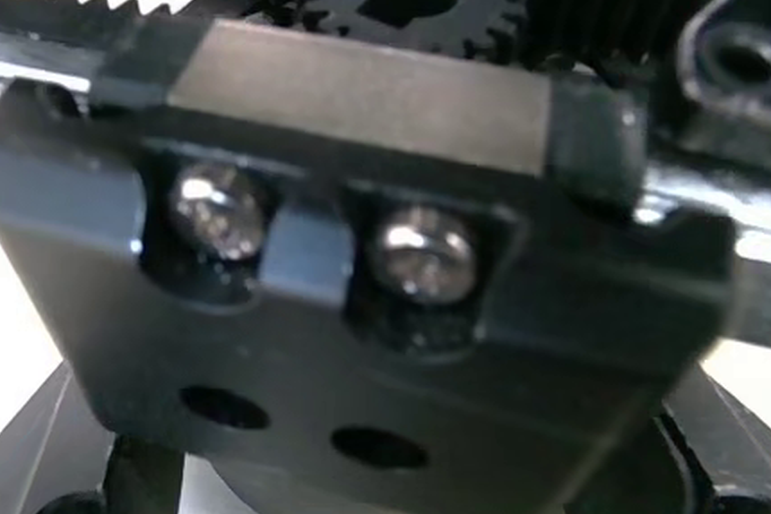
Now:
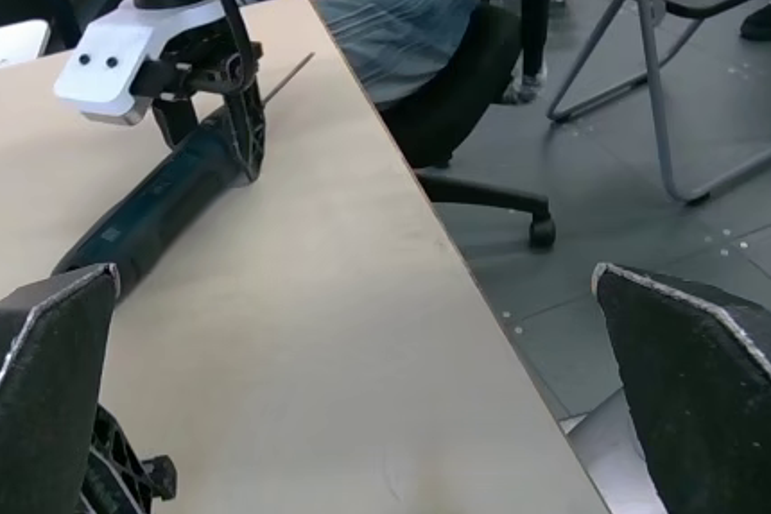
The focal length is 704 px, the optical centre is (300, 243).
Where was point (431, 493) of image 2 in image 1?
out of view
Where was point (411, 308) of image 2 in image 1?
out of view
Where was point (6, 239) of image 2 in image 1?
out of view
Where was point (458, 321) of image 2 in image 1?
out of view
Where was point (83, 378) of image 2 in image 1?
on the gripper
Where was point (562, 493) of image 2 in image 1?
out of view
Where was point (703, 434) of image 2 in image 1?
on the gripper
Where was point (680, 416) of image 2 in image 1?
on the gripper
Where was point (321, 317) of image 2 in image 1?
out of view
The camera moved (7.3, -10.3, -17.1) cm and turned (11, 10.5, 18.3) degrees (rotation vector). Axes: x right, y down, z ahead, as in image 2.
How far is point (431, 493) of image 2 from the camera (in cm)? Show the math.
Match in image 1: out of view, so can't triangulate
Depth by eye ≈ 27.2 cm
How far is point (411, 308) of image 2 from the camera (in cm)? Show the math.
Match in image 1: out of view, so can't triangulate
Depth by eye ≈ 34.4 cm
